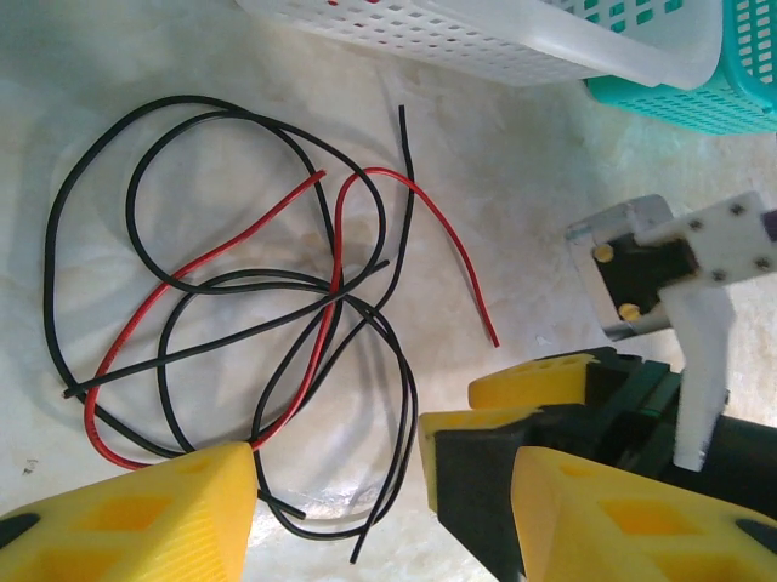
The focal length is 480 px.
Query: To reach the white basket at 511,35 from the image centre, should the gripper move away from or towards the image's left edge?
Result: away from
Query: What sign is the teal basket at 735,103's horizontal offset from centre if rightward counts as positive, positive or negative?
Result: positive
Query: Suppose the lens faces north horizontally: is the white basket at 511,35 more to the east or west of the image centre?
Result: east
